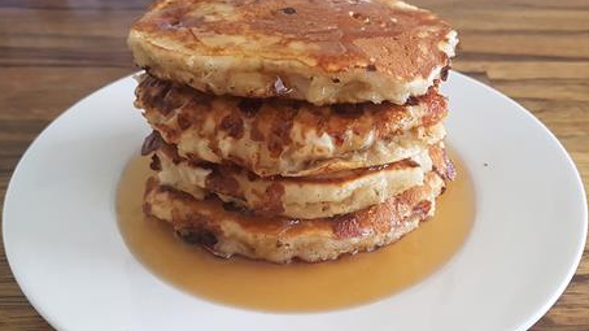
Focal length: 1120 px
Longest visible extent of the bottom pancake at [292, 231]?
Options: 108 mm | 52 mm
108 mm
How much distance separates the camera from the stack of pancakes?
Options: 577 mm | 403 mm | 281 mm | 826 mm
403 mm
Find the depth of the golden-brown pancake at [292, 43].
Options: 1688 mm | 407 mm | 654 mm | 1051 mm
407 mm
